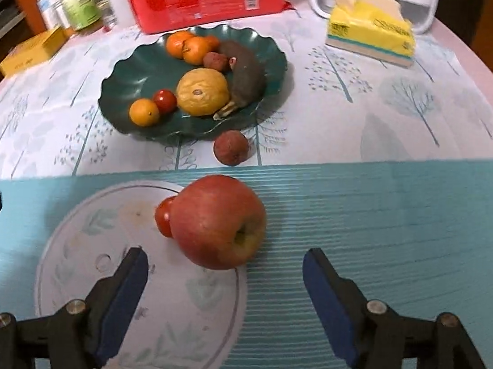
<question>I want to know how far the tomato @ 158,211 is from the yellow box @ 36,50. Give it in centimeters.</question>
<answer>57.5 cm</answer>
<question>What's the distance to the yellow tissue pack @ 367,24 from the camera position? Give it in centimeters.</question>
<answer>30.2 cm</answer>
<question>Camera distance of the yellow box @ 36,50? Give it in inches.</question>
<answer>18.7 in</answer>
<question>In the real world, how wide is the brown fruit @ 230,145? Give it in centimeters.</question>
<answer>3.1 cm</answer>
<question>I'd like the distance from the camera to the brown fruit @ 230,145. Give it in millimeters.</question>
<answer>237 mm</answer>
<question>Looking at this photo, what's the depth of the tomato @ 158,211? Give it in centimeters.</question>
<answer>21.0 cm</answer>
